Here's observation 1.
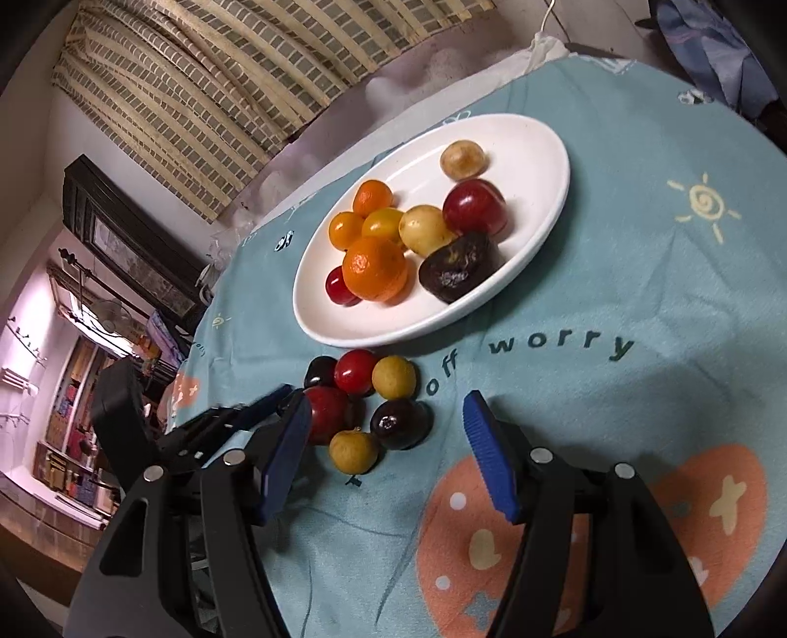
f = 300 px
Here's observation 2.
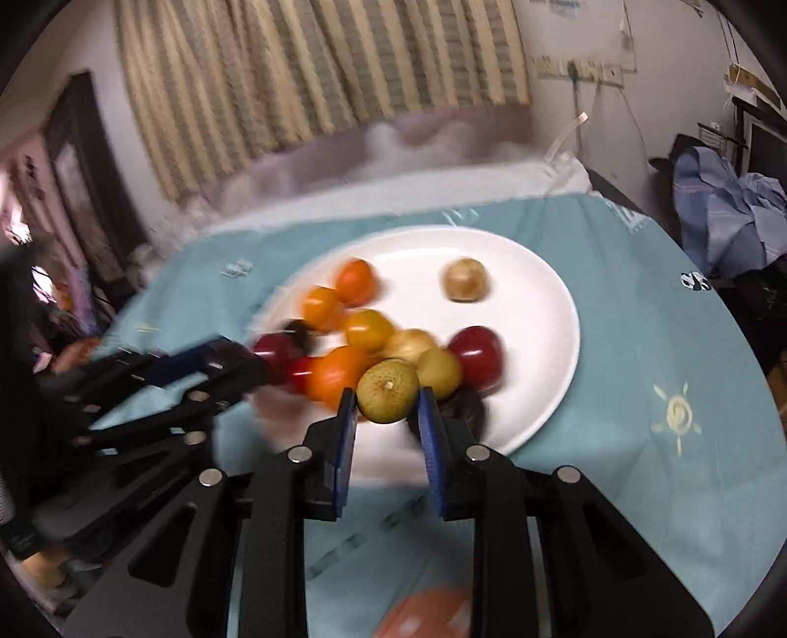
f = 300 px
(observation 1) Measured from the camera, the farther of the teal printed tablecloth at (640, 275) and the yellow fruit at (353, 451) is the yellow fruit.
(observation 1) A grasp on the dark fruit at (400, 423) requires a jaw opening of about 3.2 centimeters.
